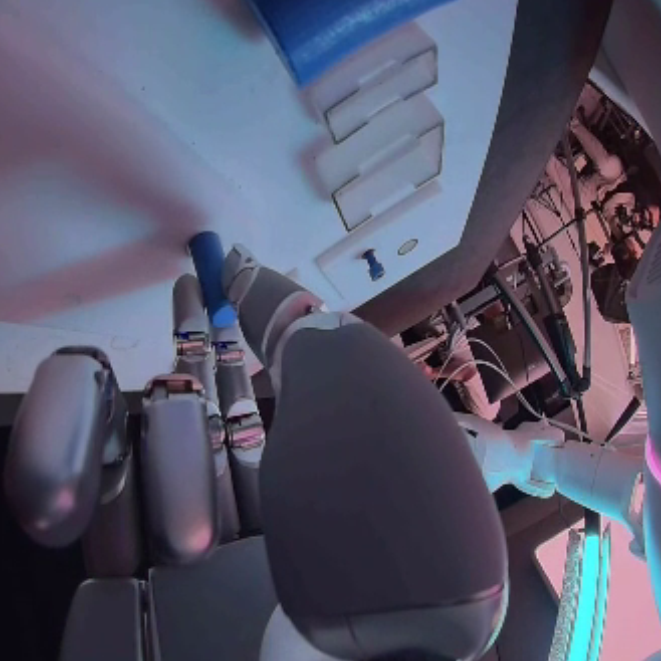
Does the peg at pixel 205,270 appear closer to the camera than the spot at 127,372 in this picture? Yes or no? yes
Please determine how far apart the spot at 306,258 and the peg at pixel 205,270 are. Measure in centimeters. I'd say 10.1 centimeters.
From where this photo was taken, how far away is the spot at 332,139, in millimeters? It's roughly 116 millimeters from the lens.
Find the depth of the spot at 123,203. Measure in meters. That's 0.092 meters.
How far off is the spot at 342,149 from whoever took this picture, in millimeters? Looks like 121 millimeters.
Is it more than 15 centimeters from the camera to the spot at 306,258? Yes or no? yes
